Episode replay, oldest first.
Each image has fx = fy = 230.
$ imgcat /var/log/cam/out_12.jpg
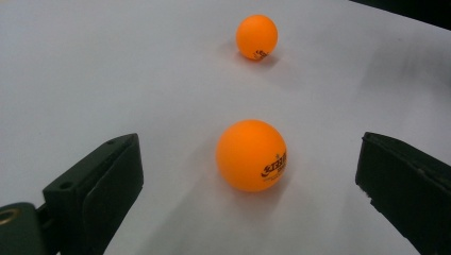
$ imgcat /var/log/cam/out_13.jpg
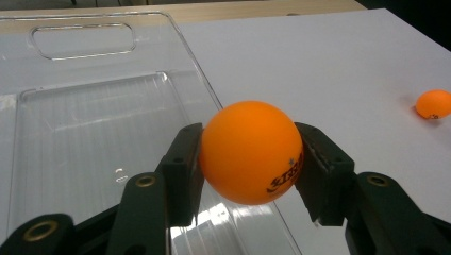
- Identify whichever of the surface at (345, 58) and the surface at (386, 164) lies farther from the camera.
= surface at (345, 58)
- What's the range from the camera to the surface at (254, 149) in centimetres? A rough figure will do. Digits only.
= 7
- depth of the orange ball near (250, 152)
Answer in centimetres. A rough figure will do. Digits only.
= 7
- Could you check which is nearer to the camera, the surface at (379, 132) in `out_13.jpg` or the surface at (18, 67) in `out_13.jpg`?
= surface at (18, 67) in `out_13.jpg`
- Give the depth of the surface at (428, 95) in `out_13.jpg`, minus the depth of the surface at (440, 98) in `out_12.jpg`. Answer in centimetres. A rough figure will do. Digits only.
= 9
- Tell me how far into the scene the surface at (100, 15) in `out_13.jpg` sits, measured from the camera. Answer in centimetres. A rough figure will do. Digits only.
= 20
